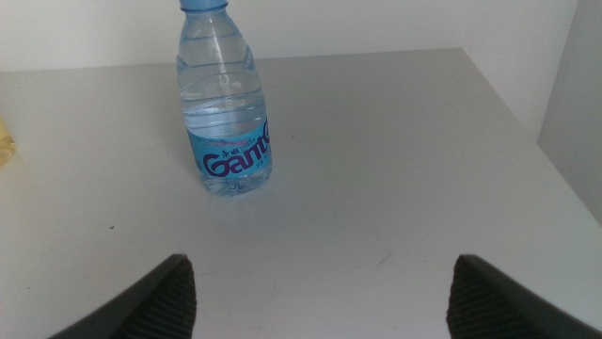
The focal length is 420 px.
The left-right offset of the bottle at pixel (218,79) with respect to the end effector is seven centimetres to the left.
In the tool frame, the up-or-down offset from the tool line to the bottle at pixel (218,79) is three centimetres up.
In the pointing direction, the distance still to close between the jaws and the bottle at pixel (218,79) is twenty-two centimetres.
